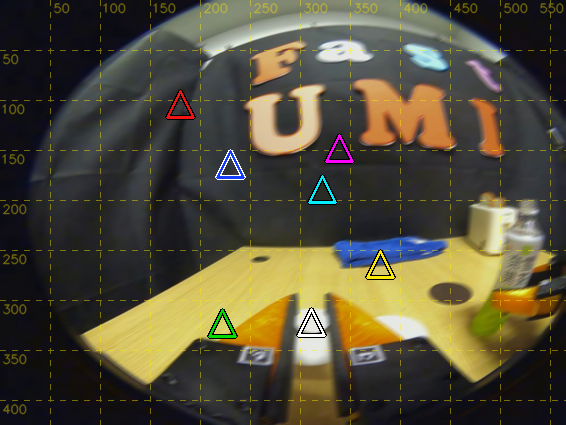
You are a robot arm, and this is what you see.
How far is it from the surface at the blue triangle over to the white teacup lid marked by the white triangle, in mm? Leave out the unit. 717
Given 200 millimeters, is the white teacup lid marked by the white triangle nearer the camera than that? Yep.
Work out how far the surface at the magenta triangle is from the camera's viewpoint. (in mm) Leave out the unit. 598
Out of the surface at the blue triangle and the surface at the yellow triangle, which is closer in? surface at the yellow triangle
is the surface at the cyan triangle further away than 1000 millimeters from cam Nope.
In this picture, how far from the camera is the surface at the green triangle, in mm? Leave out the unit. 265
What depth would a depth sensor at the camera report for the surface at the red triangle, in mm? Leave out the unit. 623
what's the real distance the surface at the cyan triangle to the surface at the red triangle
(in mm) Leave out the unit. 768
